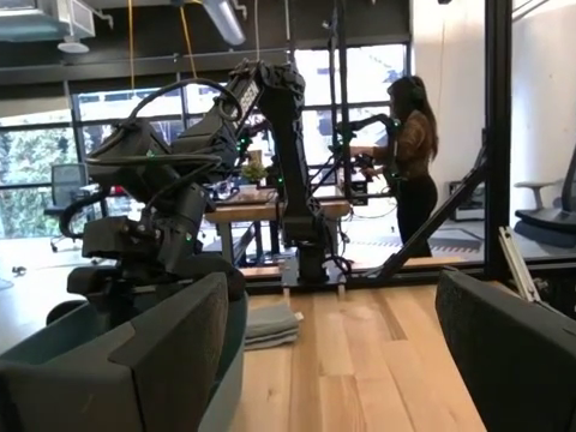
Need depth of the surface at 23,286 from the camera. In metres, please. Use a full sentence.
The surface at 23,286 has a depth from the camera of 3.400 metres.
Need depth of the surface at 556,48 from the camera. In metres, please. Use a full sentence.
The surface at 556,48 has a depth from the camera of 3.498 metres.
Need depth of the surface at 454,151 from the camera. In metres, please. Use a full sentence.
The surface at 454,151 has a depth from the camera of 3.813 metres.
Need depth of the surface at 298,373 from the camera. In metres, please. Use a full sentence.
The surface at 298,373 has a depth from the camera of 0.490 metres.
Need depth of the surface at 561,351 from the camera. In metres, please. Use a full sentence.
The surface at 561,351 has a depth from the camera of 0.061 metres.
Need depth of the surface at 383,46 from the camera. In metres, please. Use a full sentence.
The surface at 383,46 has a depth from the camera of 4.017 metres.
